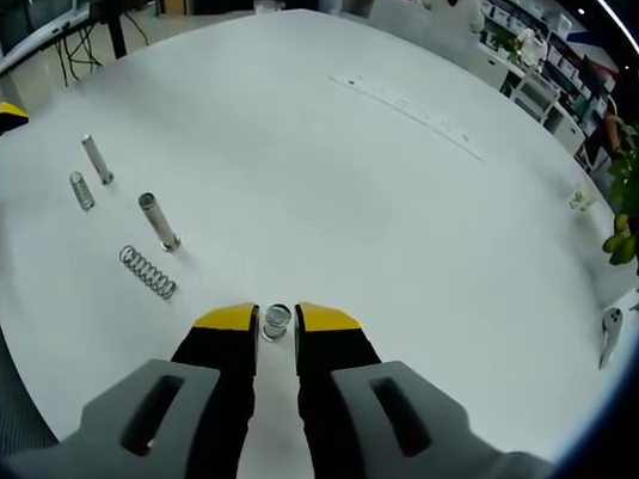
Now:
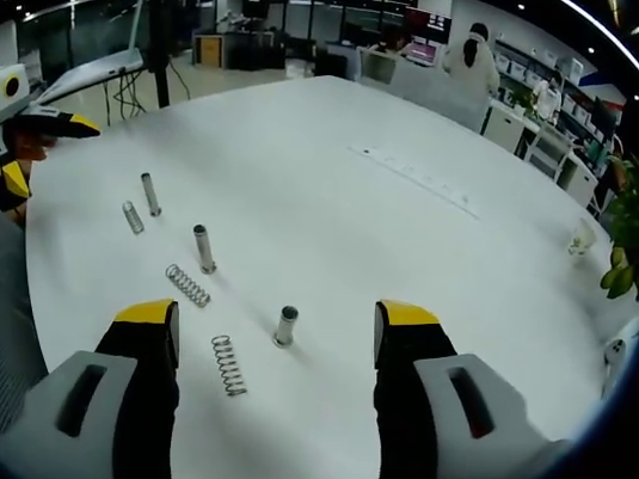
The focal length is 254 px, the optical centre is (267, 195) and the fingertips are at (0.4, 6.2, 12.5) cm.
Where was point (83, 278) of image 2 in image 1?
[37, 279]
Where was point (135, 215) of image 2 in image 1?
[84, 187]
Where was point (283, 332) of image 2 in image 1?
[272, 330]
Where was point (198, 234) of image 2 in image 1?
[146, 207]
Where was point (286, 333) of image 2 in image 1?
[275, 330]
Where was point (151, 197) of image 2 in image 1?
[97, 163]
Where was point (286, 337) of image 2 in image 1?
[276, 332]
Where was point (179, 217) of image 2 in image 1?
[135, 182]
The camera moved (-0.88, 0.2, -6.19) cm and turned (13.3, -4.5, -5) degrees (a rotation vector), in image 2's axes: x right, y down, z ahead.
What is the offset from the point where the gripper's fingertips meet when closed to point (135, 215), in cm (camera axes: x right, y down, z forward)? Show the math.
Match in image 1: (84, 187)
Lens distortion: too large to triangulate
Depth by eye ≈ 29.1 cm
Right of the camera ≈ -16.9 cm
Down from the camera ≈ 2.6 cm
From the fingertips = (right, down, depth) − fingertips = (-16.9, 2.6, 29.1) − (0.4, 6.2, 12.5) = (-17.3, -3.6, 16.6) cm
Is that point where the fingertips would close? no
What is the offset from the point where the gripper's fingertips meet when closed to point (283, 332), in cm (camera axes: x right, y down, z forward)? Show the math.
Match in image 1: (272, 330)
Lens distortion: noticeable, but triangulation still works here
Without the rotation = (272, 330) rotated by (-13.3, 4.5, 5) degrees = (278, 419)
Disparity in y = 419 − 332 = 87 px
Pixels from centre = 419 − 195 = 224 px
Depth = (focal length × move down − pixels from centre × move ahead) / disparity = (254 × 0.2 − 224 × (-6.19)) / 87 = (50.8 − (-1386.56)) / 87 = 1437.36 / 87 = 16.5 cm
Right of the camera ≈ 1.1 cm
Down from the camera ≈ 10.0 cm
From the fingertips = (right, down, depth) − fingertips = (1.1, 10.0, 16.5) − (0.4, 6.2, 12.5) = (0.7, 3.8, 4.0) cm
Is that point where the fingertips would close? no
